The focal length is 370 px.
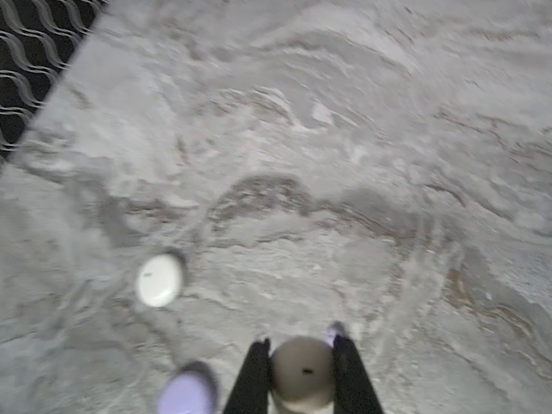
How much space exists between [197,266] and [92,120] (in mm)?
294

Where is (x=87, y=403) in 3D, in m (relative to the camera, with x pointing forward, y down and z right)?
(0.395, 0.173, -0.180)

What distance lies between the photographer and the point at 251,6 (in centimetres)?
53.1

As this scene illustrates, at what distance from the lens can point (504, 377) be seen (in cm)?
28.7

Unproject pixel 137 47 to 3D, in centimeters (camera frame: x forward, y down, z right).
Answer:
(58.1, -24.5, -22.4)

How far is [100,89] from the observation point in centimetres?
57.1

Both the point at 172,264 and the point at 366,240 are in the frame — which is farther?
the point at 172,264

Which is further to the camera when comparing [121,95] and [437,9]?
[121,95]

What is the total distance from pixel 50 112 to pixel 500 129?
0.632 metres

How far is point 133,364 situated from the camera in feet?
1.290

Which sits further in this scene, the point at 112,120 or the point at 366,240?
the point at 112,120

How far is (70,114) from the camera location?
0.569 meters

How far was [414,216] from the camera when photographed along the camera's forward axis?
349 mm

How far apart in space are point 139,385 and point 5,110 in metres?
0.498

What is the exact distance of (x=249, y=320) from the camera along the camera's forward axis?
37.0 cm

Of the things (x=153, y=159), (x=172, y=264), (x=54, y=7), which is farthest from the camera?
(x=54, y=7)

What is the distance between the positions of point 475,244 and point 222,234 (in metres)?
0.252

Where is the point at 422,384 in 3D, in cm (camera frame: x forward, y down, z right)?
(30.4, 12.9, 11.7)

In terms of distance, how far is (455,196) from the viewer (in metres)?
0.341

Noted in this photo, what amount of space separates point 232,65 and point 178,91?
84 mm

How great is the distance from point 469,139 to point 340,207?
146 millimetres

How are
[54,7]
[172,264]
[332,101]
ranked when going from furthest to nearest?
[54,7]
[332,101]
[172,264]

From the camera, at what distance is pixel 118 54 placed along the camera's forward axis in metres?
0.591
